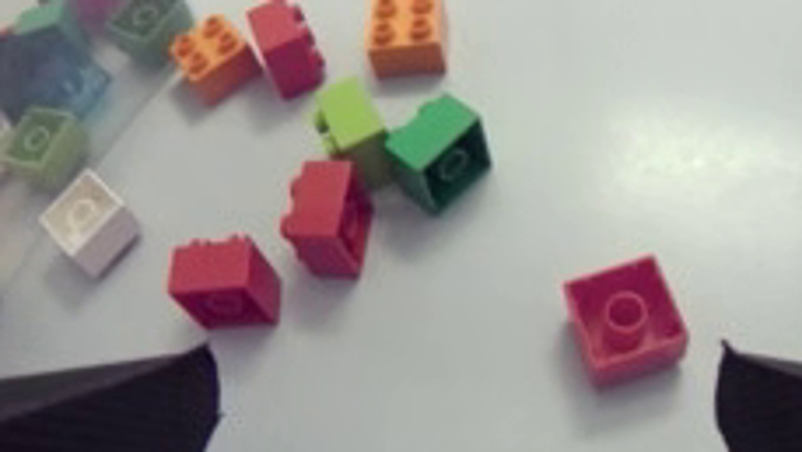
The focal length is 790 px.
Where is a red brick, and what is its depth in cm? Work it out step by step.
Location: (621, 317)
Edge pixels: (574, 340), (674, 307)
Span in the image = √((674 − 574)² + (340 − 307)²) = 105 px
Physical span ≈ 3.4 cm
Distance = focal length × physical span ÷ span in the image = 790 × 3.4 ÷ 105 = 25.6 cm
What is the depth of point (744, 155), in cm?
29.3
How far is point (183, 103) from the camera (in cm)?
35.9
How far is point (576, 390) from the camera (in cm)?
25.2
